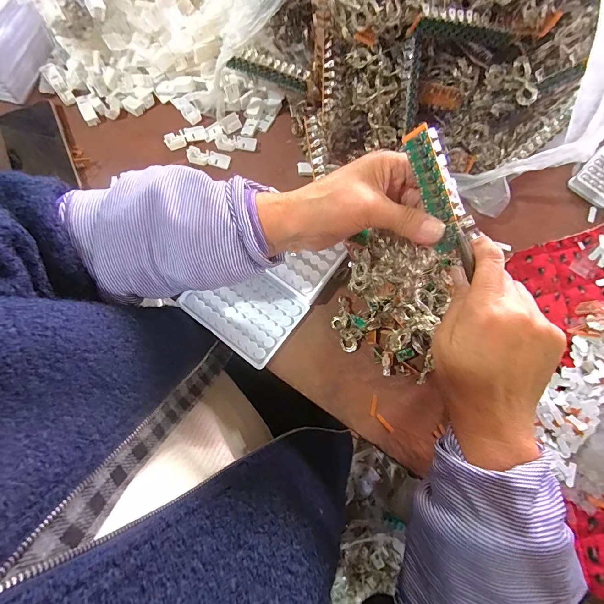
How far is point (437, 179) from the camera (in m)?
0.24
